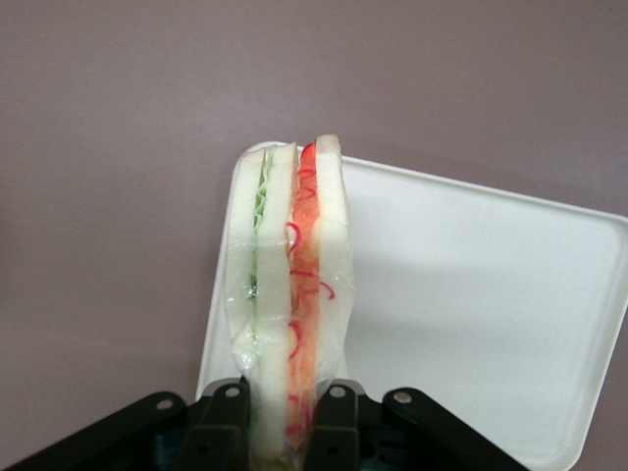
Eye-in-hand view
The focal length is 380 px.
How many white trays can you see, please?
One
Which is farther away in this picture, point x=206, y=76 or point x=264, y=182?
point x=206, y=76
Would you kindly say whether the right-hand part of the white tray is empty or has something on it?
The right-hand part of the white tray is empty.
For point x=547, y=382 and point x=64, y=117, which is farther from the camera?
point x=547, y=382
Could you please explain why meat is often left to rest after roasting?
Resting lets the juices settle back into the meat so that fewer run out when it is carved.
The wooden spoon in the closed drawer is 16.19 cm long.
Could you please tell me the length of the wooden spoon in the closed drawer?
The wooden spoon is 16.19 cm long.
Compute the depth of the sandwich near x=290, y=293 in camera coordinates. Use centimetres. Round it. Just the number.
12
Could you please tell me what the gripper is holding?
A wrapped sandwich
